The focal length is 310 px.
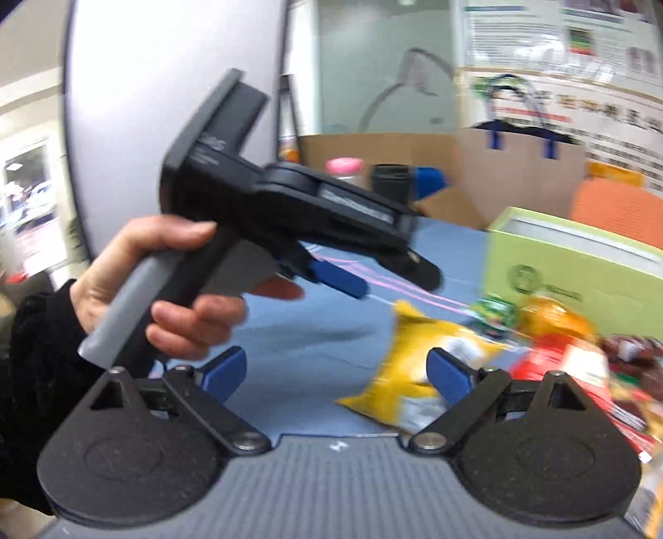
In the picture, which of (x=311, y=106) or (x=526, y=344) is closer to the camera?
(x=526, y=344)

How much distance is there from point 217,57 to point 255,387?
0.794 meters

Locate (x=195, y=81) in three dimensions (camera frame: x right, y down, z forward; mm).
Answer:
(-373, -496, 603)

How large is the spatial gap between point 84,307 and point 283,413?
17.6 cm

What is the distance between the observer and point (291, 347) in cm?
30.3

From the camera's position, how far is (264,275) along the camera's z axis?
18.9 cm

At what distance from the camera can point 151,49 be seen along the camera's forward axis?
49.5cm

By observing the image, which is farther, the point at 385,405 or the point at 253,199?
the point at 385,405

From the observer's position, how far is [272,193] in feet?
0.485

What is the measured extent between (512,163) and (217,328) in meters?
0.942

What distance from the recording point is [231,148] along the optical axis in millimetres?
154

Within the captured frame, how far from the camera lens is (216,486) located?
0.040 m

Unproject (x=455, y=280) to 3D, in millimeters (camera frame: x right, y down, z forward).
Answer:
(158, 6, 413)

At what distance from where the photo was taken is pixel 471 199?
0.919 metres

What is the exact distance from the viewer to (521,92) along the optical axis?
2.787ft

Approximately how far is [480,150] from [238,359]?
97.8 cm

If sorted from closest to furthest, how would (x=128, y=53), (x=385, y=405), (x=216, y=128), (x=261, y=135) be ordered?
(x=216, y=128)
(x=385, y=405)
(x=128, y=53)
(x=261, y=135)

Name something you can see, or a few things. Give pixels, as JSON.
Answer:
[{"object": "yellow packet", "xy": [419, 369]}]
